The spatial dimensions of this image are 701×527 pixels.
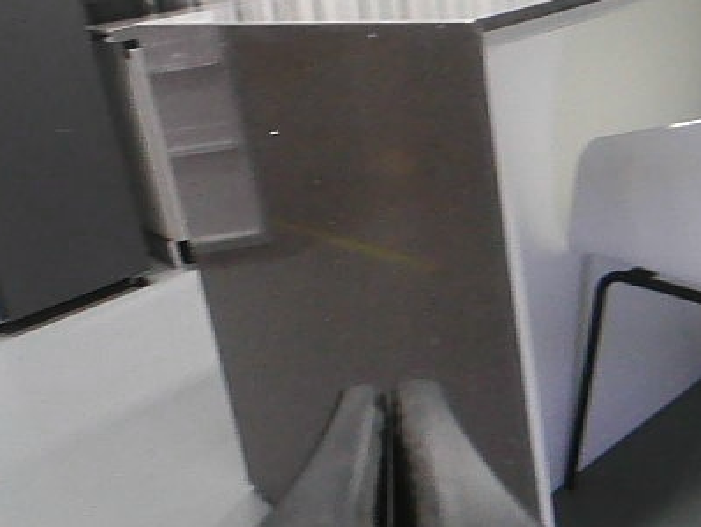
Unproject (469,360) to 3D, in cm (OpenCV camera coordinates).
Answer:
(14.7, 12.0, 108.0)

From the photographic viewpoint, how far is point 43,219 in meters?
2.606

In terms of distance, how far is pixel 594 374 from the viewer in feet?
5.294

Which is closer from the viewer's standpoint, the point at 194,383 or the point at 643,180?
the point at 643,180

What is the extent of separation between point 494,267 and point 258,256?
0.468 meters

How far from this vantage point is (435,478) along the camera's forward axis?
0.094m

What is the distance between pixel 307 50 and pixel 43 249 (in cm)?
178.1

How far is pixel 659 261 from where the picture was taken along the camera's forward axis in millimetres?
1328

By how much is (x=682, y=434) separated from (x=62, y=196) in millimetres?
1831

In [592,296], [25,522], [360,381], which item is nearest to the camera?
[360,381]

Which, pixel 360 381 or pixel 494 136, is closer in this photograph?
pixel 494 136

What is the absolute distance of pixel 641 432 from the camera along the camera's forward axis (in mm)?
1767

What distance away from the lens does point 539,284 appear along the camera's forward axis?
1.431m

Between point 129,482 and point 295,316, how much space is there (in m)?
0.715

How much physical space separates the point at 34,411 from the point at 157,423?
1.183 feet

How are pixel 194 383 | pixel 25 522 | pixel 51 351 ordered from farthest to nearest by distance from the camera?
pixel 51 351 → pixel 194 383 → pixel 25 522

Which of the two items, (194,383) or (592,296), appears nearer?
(592,296)

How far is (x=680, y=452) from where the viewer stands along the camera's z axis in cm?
169.3

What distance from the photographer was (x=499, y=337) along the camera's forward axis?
1.022 metres

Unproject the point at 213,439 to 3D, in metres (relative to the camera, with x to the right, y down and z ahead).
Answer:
(-0.292, 0.377, 1.905)

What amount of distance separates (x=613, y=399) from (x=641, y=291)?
0.219m

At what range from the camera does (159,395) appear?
2157 millimetres

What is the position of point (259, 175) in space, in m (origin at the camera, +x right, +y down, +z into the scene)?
(-0.128, -0.124, 1.230)
